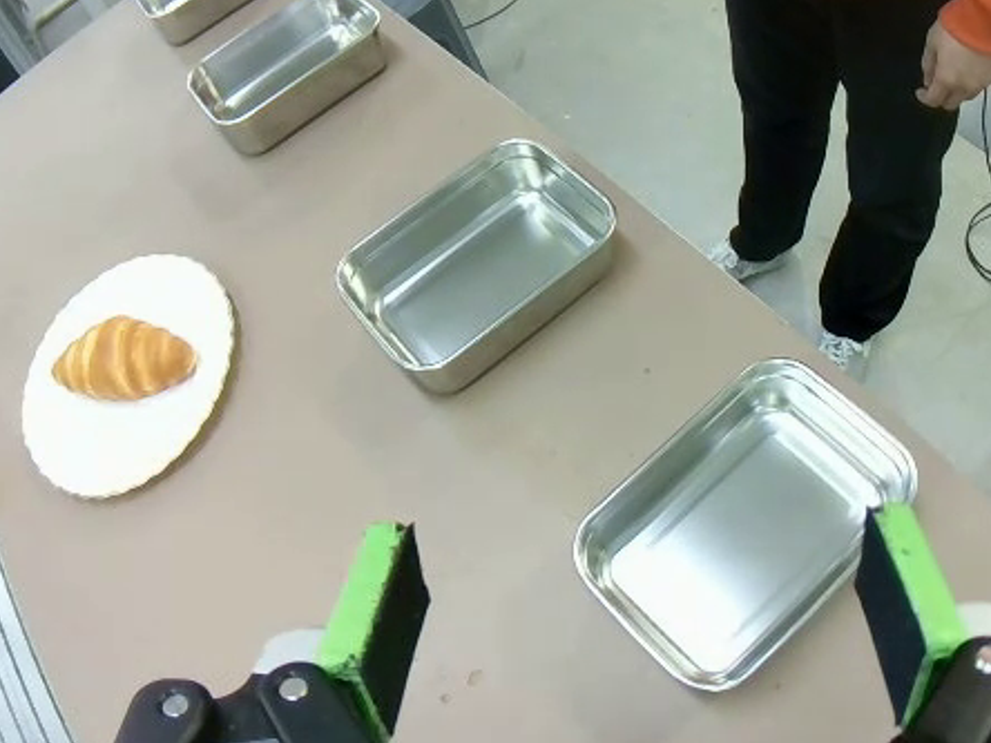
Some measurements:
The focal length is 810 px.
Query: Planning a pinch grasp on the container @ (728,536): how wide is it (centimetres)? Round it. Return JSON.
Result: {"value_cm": 18}
